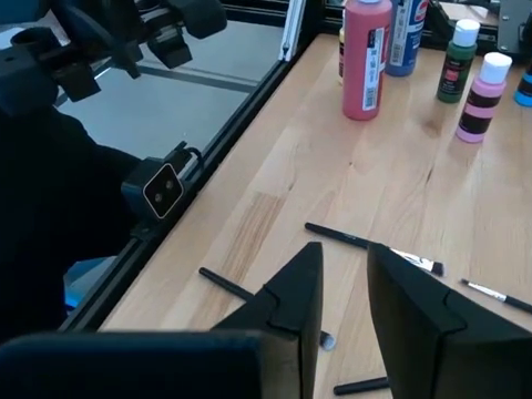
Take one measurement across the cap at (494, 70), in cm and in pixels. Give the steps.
Actual size ~ 3.1 cm
Edge pixels: (490, 83), (500, 53)
Apparent size = sqrt((500 - 490)**2 + (83 - 53)**2) = 32 px
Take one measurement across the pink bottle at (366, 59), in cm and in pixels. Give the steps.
Actual size ~ 4.7 cm
Edge pixels: (343, 59), (384, 60)
Apparent size = sqrt((384 - 343)**2 + (60 - 59)**2) = 41 px
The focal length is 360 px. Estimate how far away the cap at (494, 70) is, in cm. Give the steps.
Depth = focal length * actual size / apparent size = 360 * 3.1 / 32 = 34.9 cm
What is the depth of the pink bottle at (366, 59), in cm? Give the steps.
Depth = focal length * actual size / apparent size = 360 * 4.7 / 41 = 41.3 cm
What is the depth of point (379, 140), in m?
0.441
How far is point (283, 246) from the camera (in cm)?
34.4
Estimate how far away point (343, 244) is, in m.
0.343
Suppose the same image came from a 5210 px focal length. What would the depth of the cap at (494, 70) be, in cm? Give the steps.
Depth = focal length * actual size / apparent size = 5210 * 3.1 / 32 = 504.7 cm
